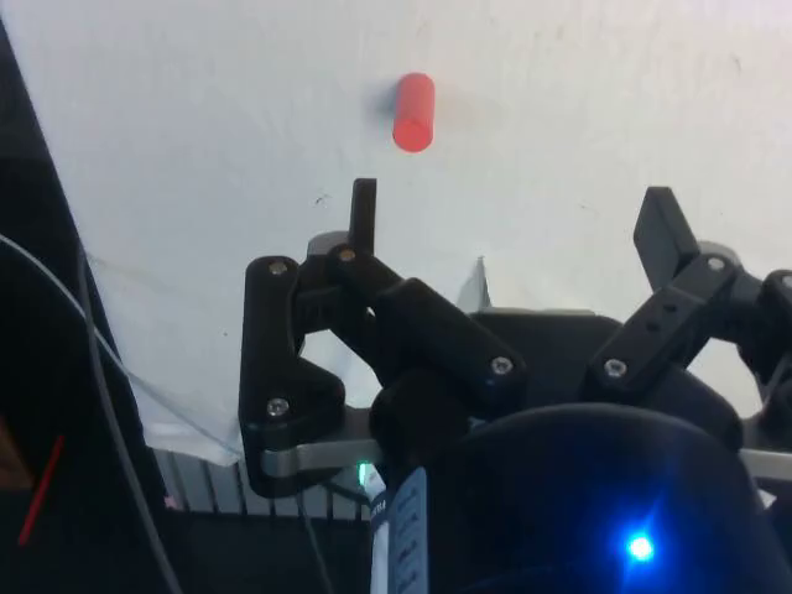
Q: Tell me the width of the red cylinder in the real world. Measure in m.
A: about 0.027 meters
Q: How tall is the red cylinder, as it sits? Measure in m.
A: about 0.059 meters
